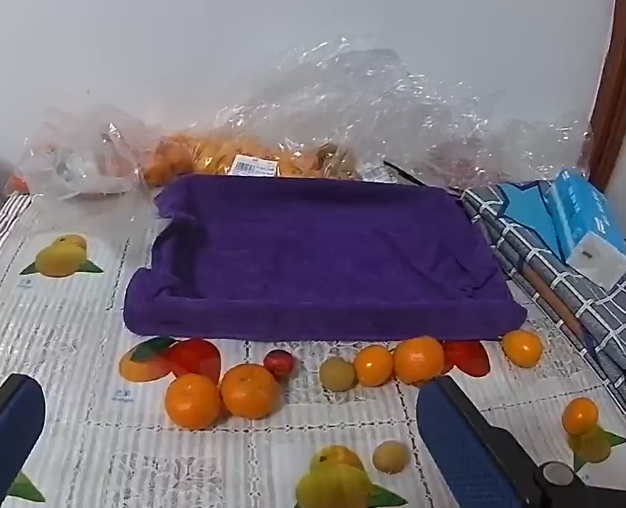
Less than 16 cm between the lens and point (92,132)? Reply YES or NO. NO
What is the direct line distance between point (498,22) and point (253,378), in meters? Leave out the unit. 0.626
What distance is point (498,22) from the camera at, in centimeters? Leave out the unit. 58.4
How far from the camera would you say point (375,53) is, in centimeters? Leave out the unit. 58.9
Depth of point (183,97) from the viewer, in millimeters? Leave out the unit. 582
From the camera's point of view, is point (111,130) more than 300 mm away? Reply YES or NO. YES
